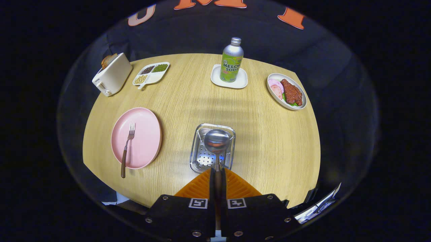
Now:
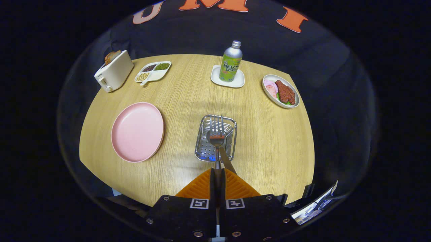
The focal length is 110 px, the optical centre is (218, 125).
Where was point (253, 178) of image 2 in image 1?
[254, 185]
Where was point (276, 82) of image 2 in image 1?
[281, 82]
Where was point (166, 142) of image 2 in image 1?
[164, 148]
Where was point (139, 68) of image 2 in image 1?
[137, 70]
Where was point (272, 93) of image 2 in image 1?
[277, 94]
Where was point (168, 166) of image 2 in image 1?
[167, 172]
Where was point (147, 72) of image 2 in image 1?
[145, 74]
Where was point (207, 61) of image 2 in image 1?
[207, 60]
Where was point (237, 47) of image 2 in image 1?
[237, 44]
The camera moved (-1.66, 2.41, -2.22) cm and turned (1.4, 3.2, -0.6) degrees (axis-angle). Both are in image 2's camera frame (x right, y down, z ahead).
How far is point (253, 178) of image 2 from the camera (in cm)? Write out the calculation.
In image 1: (254, 185)
Lens distortion: too large to triangulate
Depth by eye ≈ 27.5 cm
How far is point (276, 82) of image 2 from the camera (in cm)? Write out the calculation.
In image 1: (281, 82)
Lens distortion: too large to triangulate
Depth by eye ≈ 42.1 cm
